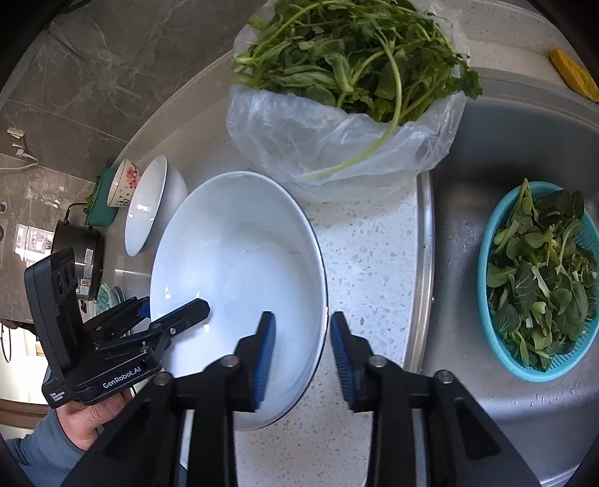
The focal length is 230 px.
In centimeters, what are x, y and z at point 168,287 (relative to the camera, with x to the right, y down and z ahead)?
(-10.8, 2.2, 16.4)

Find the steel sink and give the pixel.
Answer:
[486, 150]

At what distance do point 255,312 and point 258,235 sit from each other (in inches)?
2.17

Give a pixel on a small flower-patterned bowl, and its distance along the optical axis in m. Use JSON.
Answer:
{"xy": [124, 183], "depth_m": 0.344}

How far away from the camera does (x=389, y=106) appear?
103mm

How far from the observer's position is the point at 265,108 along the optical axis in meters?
0.111

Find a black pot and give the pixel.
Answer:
(81, 254)

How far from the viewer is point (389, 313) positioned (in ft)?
0.421

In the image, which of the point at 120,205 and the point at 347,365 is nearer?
the point at 347,365

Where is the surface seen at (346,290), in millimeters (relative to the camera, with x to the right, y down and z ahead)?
(30, 20, 145)

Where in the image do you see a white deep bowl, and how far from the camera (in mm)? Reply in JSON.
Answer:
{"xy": [240, 262], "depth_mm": 172}

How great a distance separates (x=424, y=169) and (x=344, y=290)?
0.301 feet

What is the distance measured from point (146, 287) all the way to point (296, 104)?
1.081ft

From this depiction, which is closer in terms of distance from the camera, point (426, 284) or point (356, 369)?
point (356, 369)

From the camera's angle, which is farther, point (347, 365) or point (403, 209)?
point (403, 209)

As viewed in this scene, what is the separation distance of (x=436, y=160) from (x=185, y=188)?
235 mm

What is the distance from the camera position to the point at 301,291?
5.53 inches

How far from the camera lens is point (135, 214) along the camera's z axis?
0.241m

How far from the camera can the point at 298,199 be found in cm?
17.5

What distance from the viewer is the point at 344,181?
130 mm

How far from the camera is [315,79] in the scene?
0.098 metres
